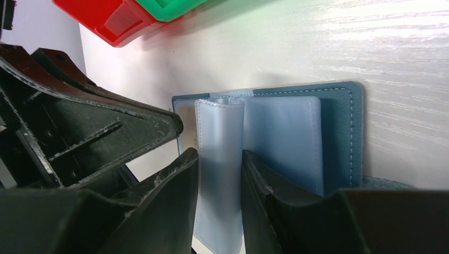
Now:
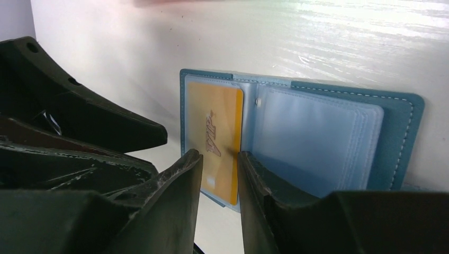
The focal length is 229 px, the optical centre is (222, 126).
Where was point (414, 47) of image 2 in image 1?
[341, 38]
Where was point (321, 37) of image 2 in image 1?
[269, 46]
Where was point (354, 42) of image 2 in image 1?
[294, 44]
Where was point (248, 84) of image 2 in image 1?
[221, 99]
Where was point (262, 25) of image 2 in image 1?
[226, 45]
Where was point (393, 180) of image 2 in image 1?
[351, 172]
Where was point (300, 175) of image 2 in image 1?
hidden
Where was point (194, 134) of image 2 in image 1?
hidden
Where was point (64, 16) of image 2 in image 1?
[102, 69]
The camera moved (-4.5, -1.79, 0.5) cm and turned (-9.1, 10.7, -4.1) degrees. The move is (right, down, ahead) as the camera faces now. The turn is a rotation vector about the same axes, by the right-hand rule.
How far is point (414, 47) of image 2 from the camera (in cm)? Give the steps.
Match in image 1: (341, 38)
Lens distortion: small
Without the rotation = (341, 38) rotated by (9.1, -10.7, 4.1) degrees = (304, 10)
Parallax in x = 304 - 414 = -110 px
Pixels from centre = 304 - 222 = 82 px
Depth = (focal length * move right - pixels from centre * move ahead) / parallax = (229 * (-4.5) - 82 * 0.5) / (-110) = (-1030.5 - 41) / (-110) = -1071.5 / (-110) = 9.7 cm
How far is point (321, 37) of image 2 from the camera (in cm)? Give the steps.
Match in image 1: (269, 46)
Lens distortion: small
Without the rotation = (269, 46) rotated by (9.1, -10.7, 4.1) degrees = (234, 7)
Parallax in x = 234 - 321 = -87 px
Pixels from centre = 234 - 222 = 12 px
Depth = (focal length * move right - pixels from centre * move ahead) / parallax = (229 * (-4.5) - 12 * 0.5) / (-87) = (-1030.5 - 6) / (-87) = -1036.5 / (-87) = 11.9 cm
